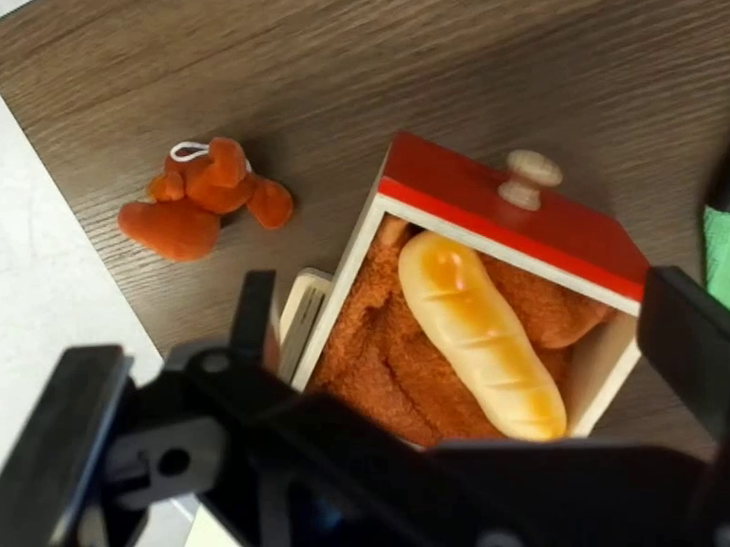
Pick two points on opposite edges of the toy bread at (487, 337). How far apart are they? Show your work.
Physical span ≈ 3.1 cm
Edge pixels: (448, 362), (518, 318)
Span in pixels = √((518 - 448)² + (362 - 318)²) = 83 px
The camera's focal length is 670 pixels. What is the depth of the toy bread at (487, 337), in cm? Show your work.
Depth = focal length × physical span / span in pixels = 670 × 3.1 / 83 = 25.0 cm
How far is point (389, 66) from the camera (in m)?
0.310
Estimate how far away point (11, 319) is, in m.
1.351
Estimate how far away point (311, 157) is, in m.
0.337
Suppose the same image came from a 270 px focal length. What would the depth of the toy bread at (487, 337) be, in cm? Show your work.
Depth = focal length × physical span / span in pixels = 270 × 3.1 / 83 = 10.1 cm
